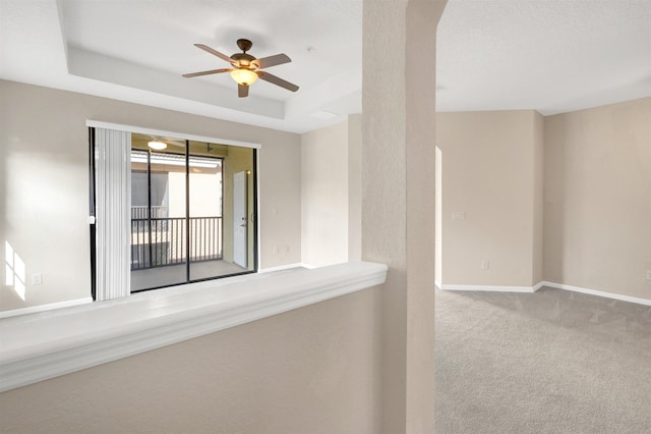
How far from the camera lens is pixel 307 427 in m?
1.06

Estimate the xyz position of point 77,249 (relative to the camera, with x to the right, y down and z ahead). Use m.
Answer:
(-3.11, 0.40, 3.80)

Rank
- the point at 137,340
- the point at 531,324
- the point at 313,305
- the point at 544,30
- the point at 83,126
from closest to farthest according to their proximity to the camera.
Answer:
the point at 137,340 → the point at 313,305 → the point at 544,30 → the point at 531,324 → the point at 83,126

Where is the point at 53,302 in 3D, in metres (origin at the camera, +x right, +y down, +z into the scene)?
(-3.28, 1.02, 3.66)

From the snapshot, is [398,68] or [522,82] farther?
[522,82]

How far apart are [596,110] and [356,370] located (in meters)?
5.23

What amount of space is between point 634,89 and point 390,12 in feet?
14.0

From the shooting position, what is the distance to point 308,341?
1.05 m

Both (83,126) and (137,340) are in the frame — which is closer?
(137,340)

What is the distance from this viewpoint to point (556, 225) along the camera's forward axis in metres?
4.66

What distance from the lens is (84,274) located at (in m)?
3.86

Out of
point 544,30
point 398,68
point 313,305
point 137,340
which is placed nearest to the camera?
point 137,340

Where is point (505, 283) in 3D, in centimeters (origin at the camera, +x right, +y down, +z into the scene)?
(263, 98, 444)

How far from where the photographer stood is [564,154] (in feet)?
15.0

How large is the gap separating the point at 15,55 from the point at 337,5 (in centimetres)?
299

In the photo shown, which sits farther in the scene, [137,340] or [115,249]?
[115,249]

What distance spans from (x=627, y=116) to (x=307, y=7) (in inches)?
175

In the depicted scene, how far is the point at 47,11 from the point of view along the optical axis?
219 centimetres

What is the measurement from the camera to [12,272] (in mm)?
3434

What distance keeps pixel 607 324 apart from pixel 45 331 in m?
4.49

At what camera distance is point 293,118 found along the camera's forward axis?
16.2 feet

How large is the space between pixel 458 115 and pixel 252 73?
3113 millimetres

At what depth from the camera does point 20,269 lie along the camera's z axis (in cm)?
348
